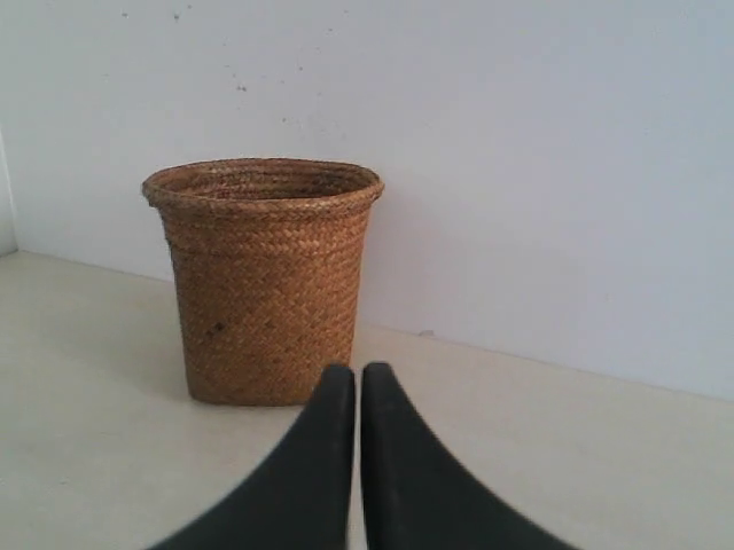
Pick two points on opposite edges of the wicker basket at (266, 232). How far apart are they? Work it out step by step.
True span ~ 30.8 cm
Opposite edges: (262, 159), (262, 405)
Span in pixels = 405 - 159 = 246 px
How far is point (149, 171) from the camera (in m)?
0.888
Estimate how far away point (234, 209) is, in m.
0.515
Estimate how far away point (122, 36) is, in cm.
82.2
